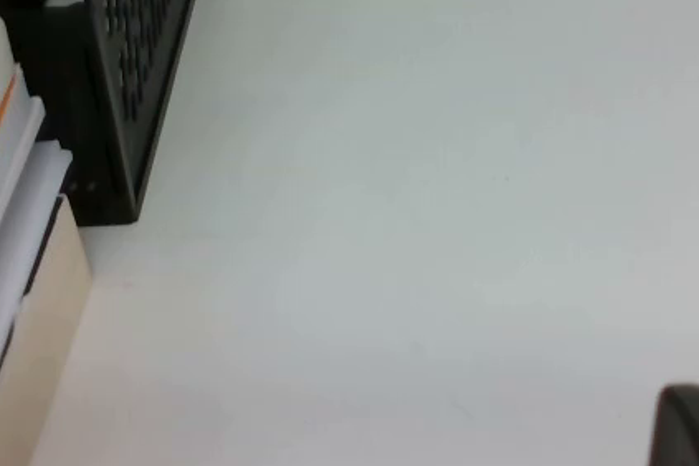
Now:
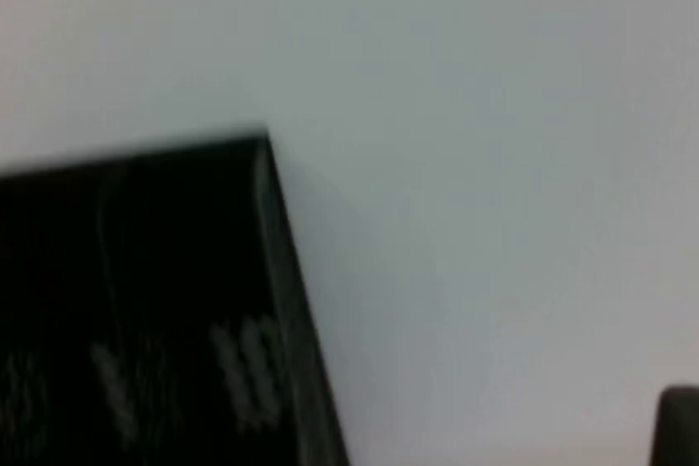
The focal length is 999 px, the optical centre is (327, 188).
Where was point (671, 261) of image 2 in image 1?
out of view
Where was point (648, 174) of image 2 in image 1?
out of view
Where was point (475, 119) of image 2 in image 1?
out of view
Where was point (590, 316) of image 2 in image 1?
out of view
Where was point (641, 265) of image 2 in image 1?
out of view
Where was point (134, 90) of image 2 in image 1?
out of view
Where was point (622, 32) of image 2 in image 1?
out of view
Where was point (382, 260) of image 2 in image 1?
out of view
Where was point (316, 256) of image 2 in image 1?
out of view
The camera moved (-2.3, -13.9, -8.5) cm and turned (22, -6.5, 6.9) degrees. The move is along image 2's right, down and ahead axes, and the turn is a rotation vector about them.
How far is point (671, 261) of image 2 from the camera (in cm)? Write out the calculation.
Match in image 1: out of view, so can't triangulate
Depth by eye ≈ 62.7 cm
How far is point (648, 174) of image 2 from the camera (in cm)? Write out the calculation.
Match in image 1: out of view, so can't triangulate
Depth by eye ≈ 61.0 cm
